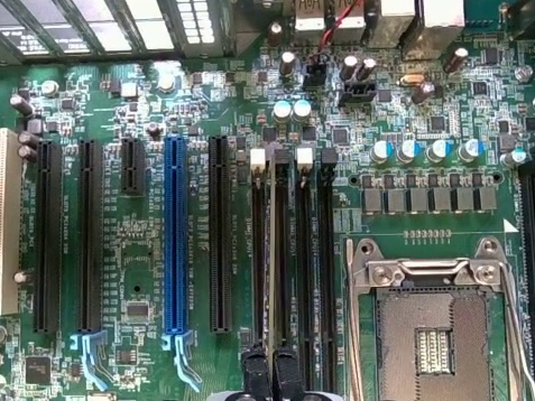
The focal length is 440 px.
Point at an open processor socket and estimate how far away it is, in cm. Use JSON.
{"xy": [433, 339], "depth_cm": 19.7}
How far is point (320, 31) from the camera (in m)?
0.200
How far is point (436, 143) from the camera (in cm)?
19.9
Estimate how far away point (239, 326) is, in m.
0.204
